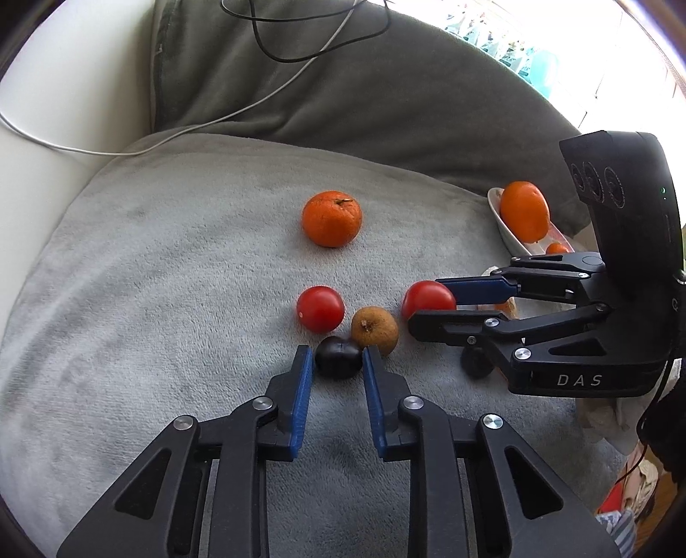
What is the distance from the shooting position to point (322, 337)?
138 mm

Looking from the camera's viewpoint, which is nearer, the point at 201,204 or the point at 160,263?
the point at 160,263

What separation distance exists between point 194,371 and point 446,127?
0.36 meters

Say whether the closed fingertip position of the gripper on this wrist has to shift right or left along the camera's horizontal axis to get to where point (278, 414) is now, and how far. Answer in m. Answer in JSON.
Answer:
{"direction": "left", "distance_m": 0.019}

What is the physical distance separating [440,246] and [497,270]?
0.07 m

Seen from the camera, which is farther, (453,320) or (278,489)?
(453,320)

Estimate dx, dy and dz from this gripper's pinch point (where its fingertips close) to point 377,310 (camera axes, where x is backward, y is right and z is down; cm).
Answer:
(-0.8, 2.2, -2.2)

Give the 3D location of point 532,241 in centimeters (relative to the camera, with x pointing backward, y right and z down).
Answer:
(-25.2, 23.6, -5.3)

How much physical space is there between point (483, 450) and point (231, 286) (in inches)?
5.52

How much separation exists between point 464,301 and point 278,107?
28.5 centimetres

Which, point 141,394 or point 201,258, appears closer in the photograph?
point 141,394

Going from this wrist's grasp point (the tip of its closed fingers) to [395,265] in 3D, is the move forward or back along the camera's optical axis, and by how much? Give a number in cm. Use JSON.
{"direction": "forward", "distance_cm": 5.6}

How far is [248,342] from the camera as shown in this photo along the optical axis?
125 millimetres

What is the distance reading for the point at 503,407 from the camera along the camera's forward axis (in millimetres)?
132

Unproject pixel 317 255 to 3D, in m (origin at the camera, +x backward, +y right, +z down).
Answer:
(-0.173, -0.014, -0.020)

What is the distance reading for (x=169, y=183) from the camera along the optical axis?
0.18 metres

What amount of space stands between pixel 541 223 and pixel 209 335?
13.36 inches

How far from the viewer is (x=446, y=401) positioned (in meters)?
0.13

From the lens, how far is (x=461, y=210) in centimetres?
26.7

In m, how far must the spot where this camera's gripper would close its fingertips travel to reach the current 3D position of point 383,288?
0.06

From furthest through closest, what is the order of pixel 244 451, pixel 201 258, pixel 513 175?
pixel 513 175
pixel 201 258
pixel 244 451

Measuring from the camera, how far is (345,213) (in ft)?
0.54

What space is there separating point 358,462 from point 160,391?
0.320 ft

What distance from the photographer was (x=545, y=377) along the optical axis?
0.231ft

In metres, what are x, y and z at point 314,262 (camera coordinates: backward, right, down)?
(-0.169, -0.015, -0.015)

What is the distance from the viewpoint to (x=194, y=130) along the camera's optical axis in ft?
0.77

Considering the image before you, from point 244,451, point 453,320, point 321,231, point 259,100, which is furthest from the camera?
point 259,100
